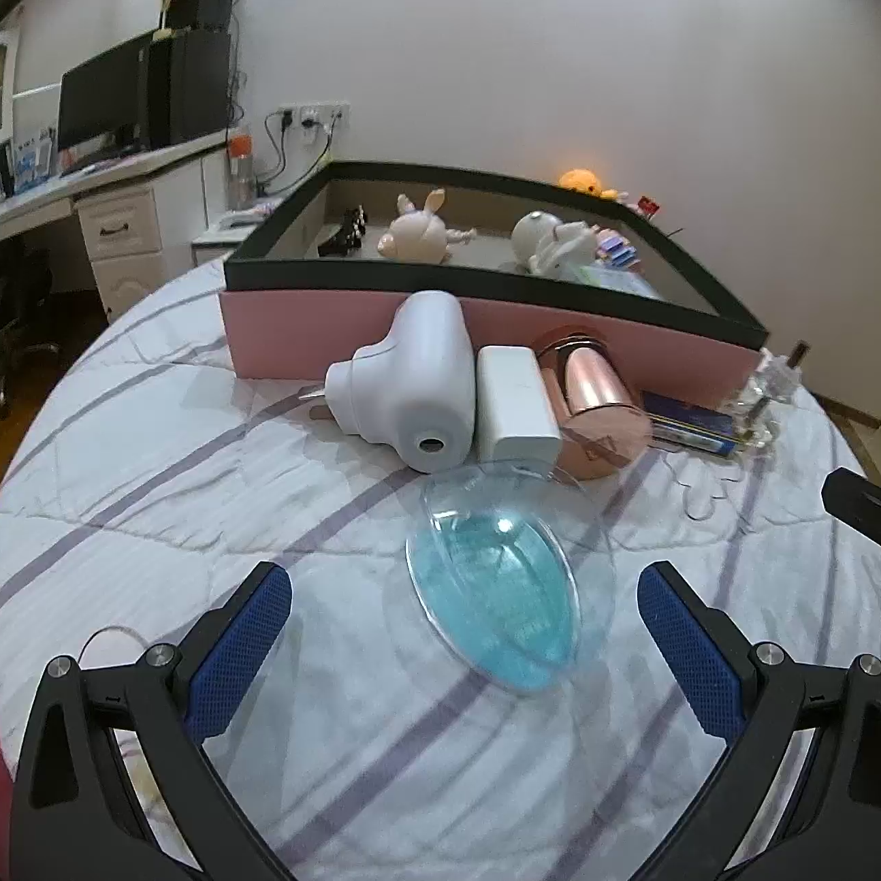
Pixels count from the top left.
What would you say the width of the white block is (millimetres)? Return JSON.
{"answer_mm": 26}
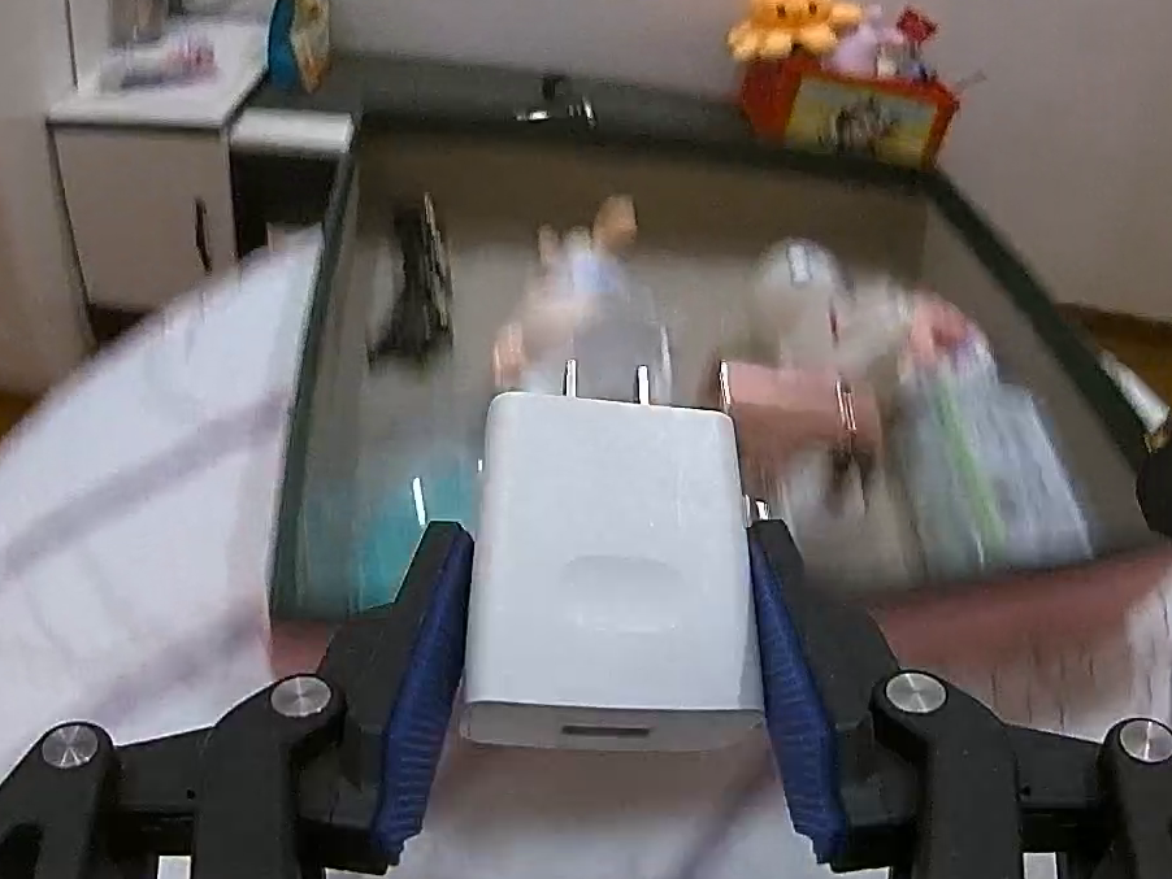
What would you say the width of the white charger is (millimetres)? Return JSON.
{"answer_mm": 37}
